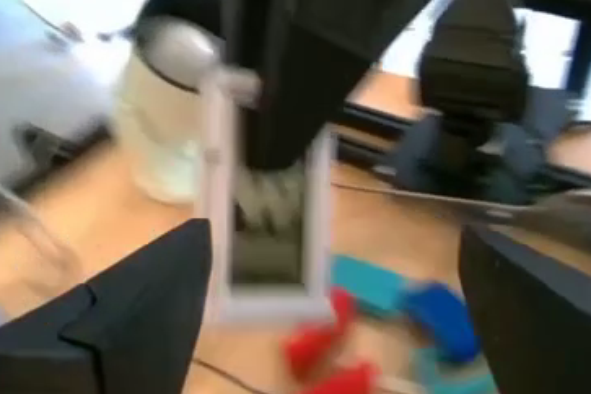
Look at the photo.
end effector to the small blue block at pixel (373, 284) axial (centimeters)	24.8
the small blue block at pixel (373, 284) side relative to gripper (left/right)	right
